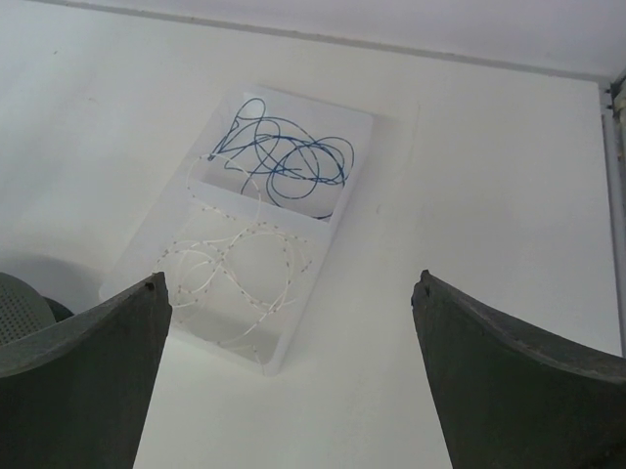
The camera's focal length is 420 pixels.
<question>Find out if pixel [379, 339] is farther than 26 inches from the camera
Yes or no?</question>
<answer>No</answer>
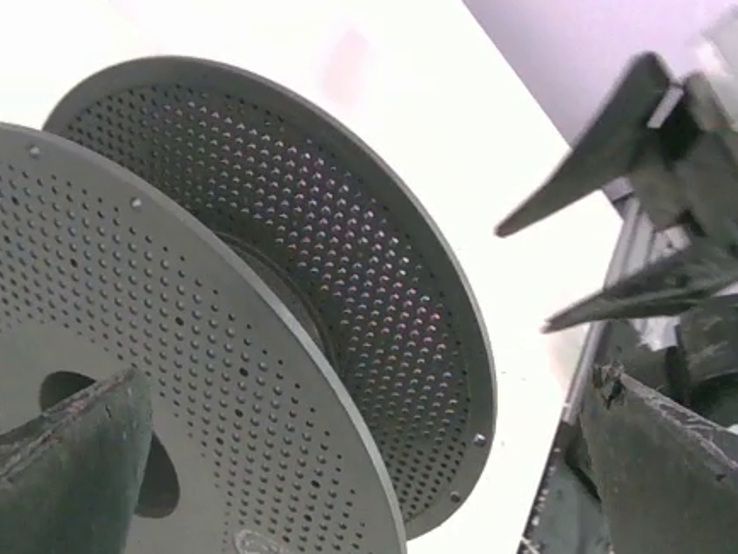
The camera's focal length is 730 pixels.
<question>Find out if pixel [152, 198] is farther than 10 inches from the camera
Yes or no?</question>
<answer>No</answer>
